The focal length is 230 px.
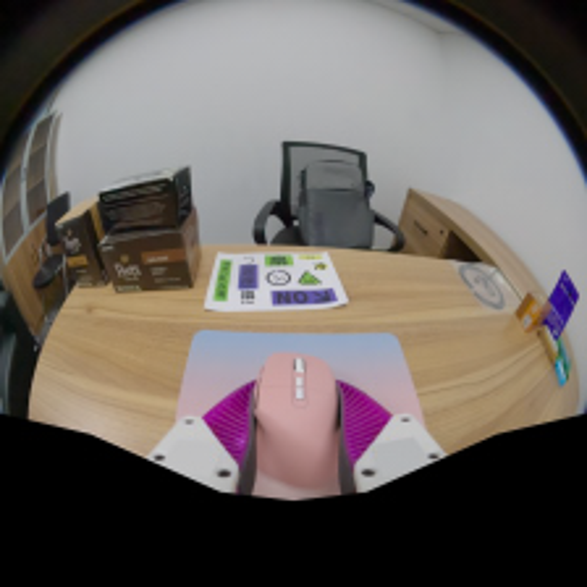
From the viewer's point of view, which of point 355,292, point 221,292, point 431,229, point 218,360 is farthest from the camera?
point 431,229

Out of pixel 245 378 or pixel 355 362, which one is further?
pixel 355 362

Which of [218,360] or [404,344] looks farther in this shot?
[404,344]

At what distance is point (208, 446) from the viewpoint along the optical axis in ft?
0.240

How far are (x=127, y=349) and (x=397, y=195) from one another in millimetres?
1709

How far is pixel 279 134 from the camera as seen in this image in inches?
44.63

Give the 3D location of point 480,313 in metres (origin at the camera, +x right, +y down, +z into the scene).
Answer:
(0.377, 0.041, 0.343)

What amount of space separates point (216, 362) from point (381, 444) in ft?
0.668

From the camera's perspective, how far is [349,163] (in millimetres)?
908

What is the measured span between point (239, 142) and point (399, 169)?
1067 millimetres

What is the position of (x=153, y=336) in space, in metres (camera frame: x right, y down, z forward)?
(-0.181, 0.056, 0.251)

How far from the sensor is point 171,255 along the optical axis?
0.279 m

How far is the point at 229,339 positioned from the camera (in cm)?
26.3

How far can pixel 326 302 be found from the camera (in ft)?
1.076

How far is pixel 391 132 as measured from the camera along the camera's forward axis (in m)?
1.111

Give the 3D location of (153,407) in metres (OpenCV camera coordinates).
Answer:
(-0.148, 0.121, 0.184)

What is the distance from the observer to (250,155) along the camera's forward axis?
3.953ft

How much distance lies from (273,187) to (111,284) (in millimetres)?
1258

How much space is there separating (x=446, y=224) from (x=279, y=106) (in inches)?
43.80

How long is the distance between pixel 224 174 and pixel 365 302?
1.319 metres

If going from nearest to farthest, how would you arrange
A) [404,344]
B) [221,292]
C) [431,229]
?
[404,344]
[221,292]
[431,229]

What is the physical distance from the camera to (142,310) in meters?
0.280

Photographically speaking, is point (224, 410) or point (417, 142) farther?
point (417, 142)
